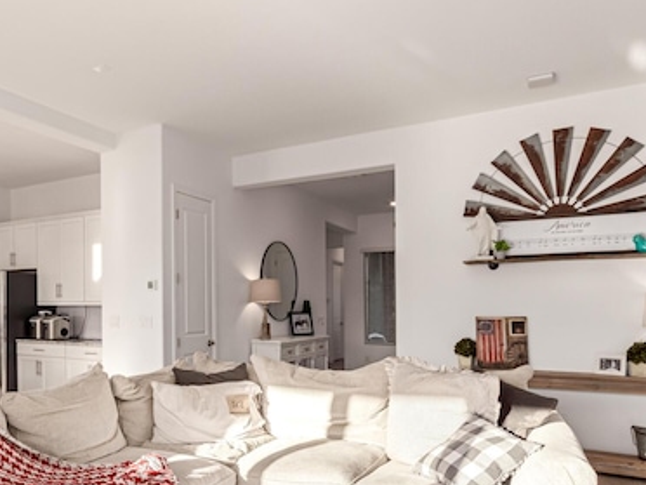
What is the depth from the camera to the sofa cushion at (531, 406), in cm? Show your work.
Opposite edges: (499, 394), (555, 412)
Actual size parallel to the image plane ≈ 27.4 cm
Size in the image = √((555 − 499)² + (412 − 394)²) = 59 px
Focal length ≈ 580 px
Distance from the camera = focal length × actual size / size in the image = 580 × 27.4 / 59 = 269.4 cm
